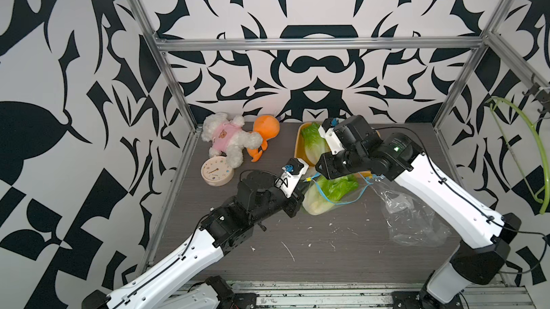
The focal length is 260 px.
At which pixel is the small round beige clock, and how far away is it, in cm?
(216, 171), 102.0 cm
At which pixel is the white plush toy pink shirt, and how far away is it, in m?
(226, 136), 1.068 m
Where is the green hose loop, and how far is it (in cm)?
(506, 102), 82.2 cm
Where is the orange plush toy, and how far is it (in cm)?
(268, 126), 111.9 cm
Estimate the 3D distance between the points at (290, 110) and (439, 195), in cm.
86.7
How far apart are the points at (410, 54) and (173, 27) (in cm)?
88.9
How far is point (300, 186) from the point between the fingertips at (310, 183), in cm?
6.9
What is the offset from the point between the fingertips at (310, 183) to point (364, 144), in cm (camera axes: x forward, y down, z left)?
-18.8, -10.2, -10.4
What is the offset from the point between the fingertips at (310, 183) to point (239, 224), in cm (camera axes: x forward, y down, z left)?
-18.4, 5.8, 14.6
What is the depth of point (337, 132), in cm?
53.5
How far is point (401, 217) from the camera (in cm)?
91.3
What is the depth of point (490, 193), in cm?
93.4
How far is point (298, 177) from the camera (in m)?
0.599
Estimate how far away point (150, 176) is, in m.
0.937
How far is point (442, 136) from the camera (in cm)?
126.1
